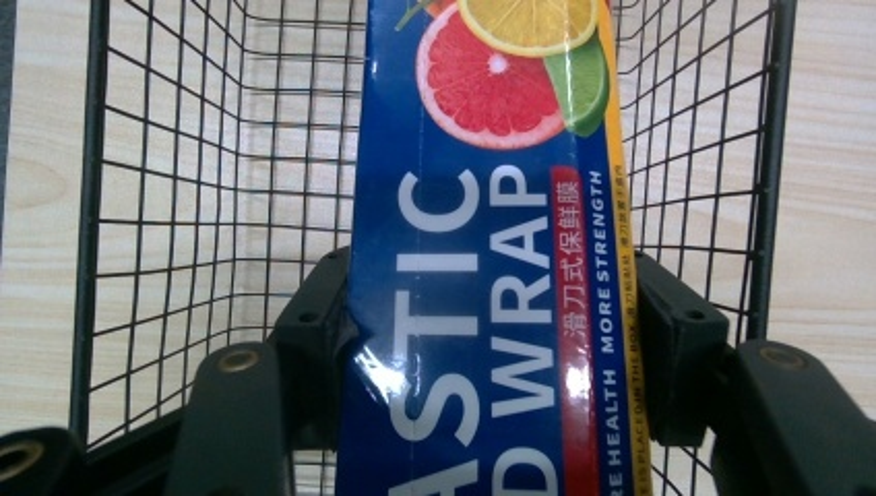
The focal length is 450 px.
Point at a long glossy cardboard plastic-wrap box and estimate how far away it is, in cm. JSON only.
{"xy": [494, 408], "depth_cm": 6.3}
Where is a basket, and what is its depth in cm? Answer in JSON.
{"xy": [269, 141], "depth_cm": 17.2}
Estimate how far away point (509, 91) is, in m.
0.074
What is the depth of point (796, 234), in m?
0.177
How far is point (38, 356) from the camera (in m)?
0.179
